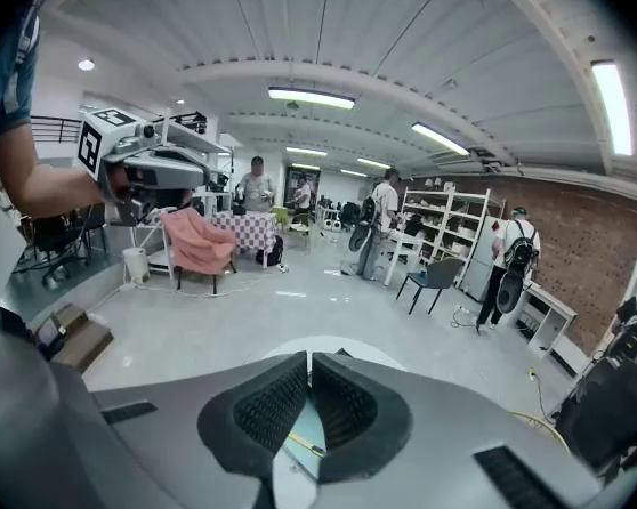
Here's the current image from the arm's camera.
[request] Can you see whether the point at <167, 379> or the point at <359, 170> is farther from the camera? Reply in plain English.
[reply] The farther one is the point at <359, 170>.
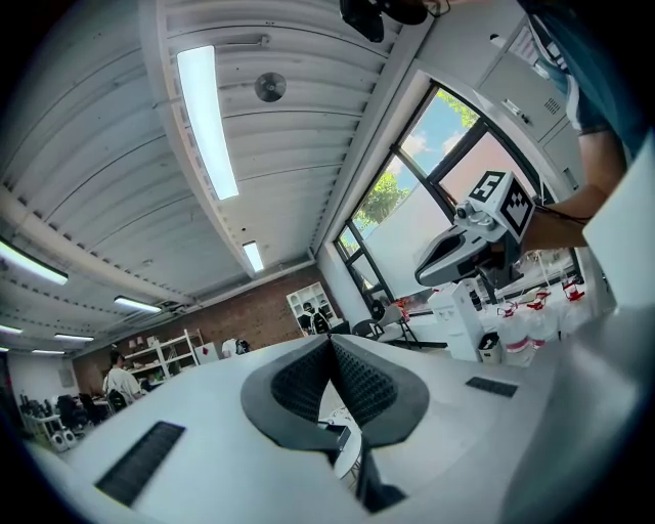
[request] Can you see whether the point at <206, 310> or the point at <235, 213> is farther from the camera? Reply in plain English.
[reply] The farther one is the point at <206, 310>.
